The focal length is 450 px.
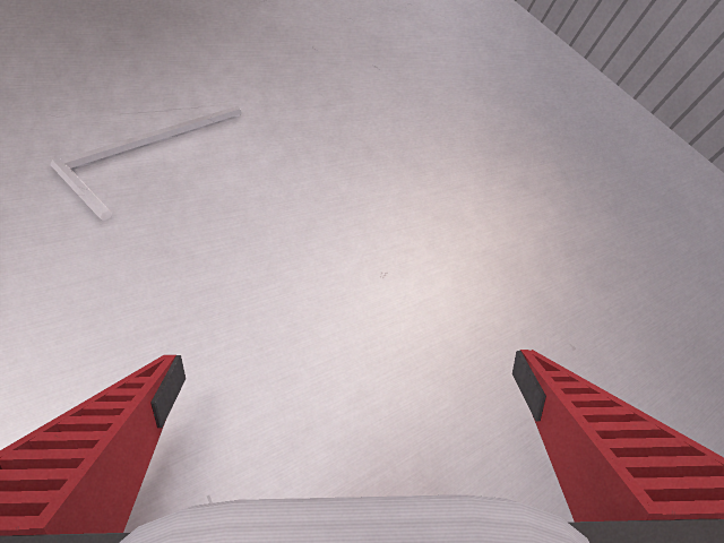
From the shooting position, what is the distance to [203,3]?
0.878 ft

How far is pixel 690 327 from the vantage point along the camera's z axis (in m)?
0.223

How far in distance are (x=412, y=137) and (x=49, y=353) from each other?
19.4cm

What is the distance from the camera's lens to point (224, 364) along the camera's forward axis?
0.461 feet

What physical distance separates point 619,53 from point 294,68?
0.428 meters

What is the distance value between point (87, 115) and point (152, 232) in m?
0.067

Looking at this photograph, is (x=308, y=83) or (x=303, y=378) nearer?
(x=303, y=378)

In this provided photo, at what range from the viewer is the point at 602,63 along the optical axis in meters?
0.522

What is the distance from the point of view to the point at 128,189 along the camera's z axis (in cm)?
17.0

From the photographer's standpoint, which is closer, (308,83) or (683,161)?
(308,83)

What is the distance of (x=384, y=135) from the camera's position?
0.795 ft

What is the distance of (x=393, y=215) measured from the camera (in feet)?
0.676

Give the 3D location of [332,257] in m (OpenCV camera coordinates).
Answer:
(-0.012, -0.006, 0.180)

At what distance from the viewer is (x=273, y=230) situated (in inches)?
7.06

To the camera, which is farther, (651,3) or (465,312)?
(651,3)

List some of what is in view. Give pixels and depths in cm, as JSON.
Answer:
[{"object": "hex key", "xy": [125, 147], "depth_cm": 17.8}]

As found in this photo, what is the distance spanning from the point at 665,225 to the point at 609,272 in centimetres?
8.0

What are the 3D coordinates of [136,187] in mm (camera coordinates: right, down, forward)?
(-85, -32, 172)
